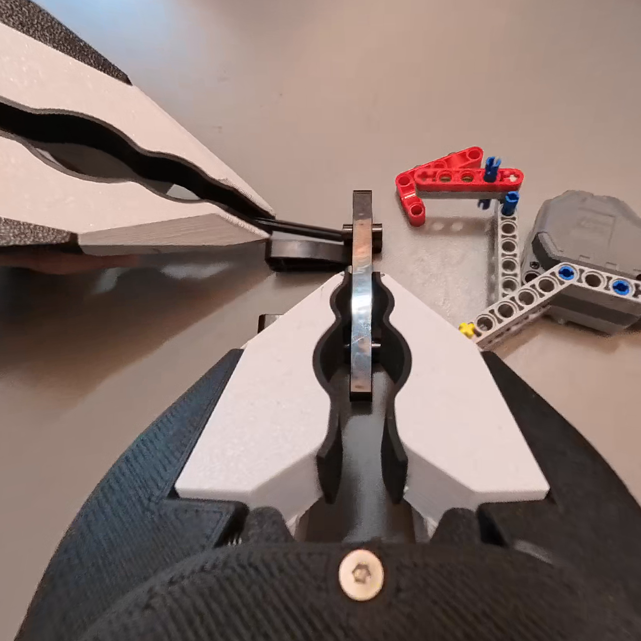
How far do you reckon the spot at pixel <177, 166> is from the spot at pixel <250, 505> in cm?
12.4
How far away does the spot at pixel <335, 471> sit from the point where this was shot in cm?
8.0
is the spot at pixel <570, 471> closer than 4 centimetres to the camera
no
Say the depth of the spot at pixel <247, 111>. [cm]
20.6
